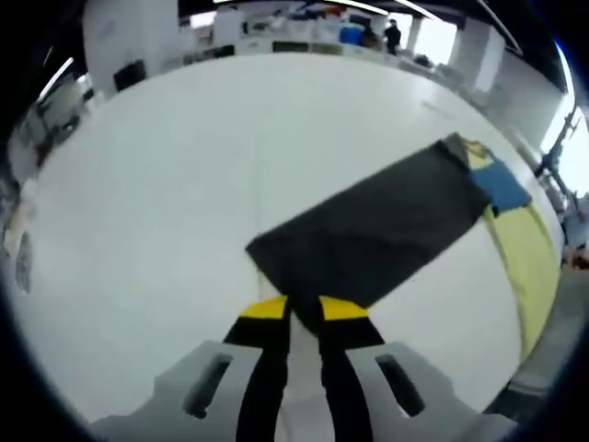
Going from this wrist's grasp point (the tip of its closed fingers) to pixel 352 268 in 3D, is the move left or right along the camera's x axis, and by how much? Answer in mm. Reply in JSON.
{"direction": "right", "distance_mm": 39}

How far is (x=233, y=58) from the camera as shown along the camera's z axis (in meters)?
0.58

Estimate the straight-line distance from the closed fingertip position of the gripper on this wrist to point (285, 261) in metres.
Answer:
0.02

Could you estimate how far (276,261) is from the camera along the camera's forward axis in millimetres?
134

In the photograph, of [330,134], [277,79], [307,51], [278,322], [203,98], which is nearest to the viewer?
[278,322]

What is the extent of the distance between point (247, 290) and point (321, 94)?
0.36 metres

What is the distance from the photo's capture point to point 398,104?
1.160 feet

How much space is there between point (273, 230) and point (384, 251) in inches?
3.47

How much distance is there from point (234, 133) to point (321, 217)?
16.4cm

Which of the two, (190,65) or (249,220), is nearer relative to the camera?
(249,220)

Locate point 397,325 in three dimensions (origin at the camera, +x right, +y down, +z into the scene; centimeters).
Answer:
(6.9, 7.9, 11.2)

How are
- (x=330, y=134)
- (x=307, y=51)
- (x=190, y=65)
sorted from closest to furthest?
(x=330, y=134) → (x=190, y=65) → (x=307, y=51)

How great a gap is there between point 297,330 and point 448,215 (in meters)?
0.19

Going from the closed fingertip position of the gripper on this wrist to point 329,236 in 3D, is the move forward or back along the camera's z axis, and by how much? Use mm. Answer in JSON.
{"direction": "forward", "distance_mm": 24}

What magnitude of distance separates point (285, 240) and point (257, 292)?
4.3 cm

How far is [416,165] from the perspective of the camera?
0.22 m

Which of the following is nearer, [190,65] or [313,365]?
[313,365]

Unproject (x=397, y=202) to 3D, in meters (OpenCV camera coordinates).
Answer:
(0.093, -0.013, 0.175)

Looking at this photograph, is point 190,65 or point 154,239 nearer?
point 154,239

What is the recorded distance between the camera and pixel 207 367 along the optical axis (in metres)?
0.04

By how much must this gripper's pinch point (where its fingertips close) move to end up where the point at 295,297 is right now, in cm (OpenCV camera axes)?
(-0.1, 0.5, 0.0)

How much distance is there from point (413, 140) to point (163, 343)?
1.265 feet

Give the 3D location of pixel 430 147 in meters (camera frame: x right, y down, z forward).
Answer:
(0.203, -0.107, 0.247)

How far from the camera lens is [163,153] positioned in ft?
0.66

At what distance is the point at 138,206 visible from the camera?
0.498ft

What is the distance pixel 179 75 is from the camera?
1.534ft

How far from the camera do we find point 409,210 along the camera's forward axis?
17.0 cm
